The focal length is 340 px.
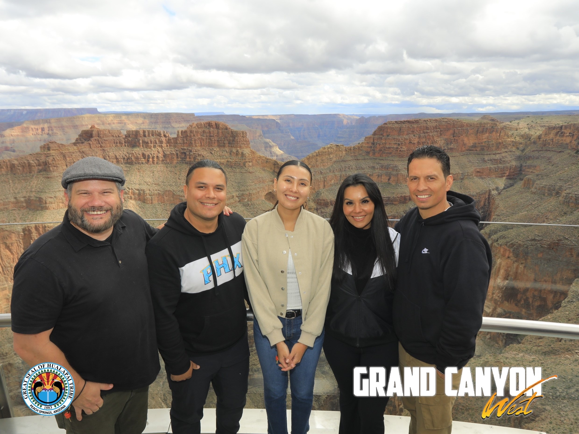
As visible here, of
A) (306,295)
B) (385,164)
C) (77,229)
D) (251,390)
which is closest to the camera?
(77,229)

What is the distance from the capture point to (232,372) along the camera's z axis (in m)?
2.05

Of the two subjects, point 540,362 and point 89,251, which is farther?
point 540,362

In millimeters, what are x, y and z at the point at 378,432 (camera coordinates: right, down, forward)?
(513, 1245, 1978)

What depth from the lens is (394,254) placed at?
196cm

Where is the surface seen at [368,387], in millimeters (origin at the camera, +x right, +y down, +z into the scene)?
(447, 961, 1921)

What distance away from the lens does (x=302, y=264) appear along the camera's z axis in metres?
1.94

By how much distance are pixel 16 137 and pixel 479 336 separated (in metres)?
71.2

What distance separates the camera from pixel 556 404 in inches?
83.5

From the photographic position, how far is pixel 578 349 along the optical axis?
7.58ft

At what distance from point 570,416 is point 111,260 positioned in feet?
9.32

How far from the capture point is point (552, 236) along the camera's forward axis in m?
8.86

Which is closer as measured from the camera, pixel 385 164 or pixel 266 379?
pixel 266 379

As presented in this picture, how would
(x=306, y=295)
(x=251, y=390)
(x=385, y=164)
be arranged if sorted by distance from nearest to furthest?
1. (x=306, y=295)
2. (x=251, y=390)
3. (x=385, y=164)

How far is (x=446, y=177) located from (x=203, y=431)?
218cm

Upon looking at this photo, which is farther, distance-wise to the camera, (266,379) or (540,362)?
(540,362)

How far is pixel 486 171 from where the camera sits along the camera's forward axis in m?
41.9

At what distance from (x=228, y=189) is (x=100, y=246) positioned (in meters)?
39.4

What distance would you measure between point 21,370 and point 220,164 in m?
44.5

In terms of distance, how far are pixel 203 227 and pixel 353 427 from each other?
4.93ft

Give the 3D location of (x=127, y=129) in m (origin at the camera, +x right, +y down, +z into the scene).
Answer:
(-22.89, -12.36, 48.31)

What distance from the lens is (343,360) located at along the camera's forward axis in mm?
1991

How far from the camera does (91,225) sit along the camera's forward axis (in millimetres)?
1648
